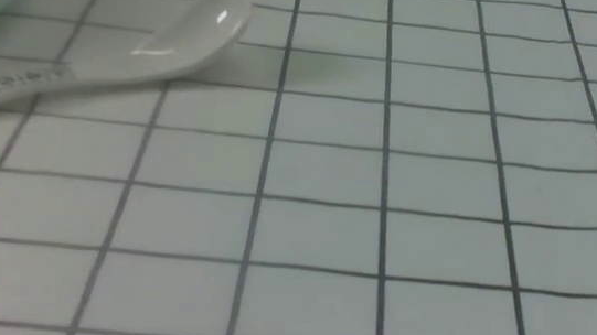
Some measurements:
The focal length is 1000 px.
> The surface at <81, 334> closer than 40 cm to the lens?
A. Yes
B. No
A. Yes
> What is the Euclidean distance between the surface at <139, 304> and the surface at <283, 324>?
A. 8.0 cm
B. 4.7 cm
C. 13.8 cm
B. 4.7 cm
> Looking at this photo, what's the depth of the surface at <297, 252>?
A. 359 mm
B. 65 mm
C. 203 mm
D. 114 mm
A. 359 mm
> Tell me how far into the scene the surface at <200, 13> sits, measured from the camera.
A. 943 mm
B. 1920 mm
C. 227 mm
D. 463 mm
D. 463 mm
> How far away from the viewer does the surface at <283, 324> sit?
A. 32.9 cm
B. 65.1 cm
A. 32.9 cm
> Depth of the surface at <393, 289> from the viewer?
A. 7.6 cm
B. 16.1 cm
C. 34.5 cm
C. 34.5 cm
